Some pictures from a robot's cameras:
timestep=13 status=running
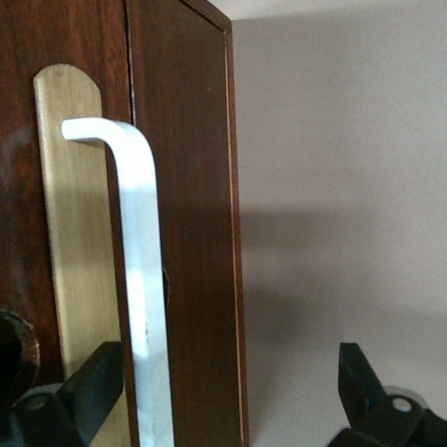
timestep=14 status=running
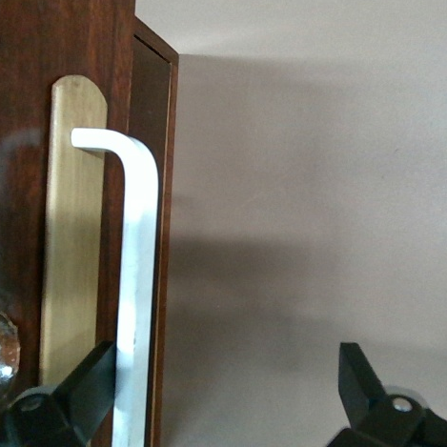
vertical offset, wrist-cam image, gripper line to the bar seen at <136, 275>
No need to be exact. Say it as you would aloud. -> Up: five centimetres
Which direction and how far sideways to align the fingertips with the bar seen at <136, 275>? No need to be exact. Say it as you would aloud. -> Left: three centimetres
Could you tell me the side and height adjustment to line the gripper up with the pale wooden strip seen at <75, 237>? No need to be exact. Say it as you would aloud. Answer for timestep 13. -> Left: six centimetres / up: six centimetres
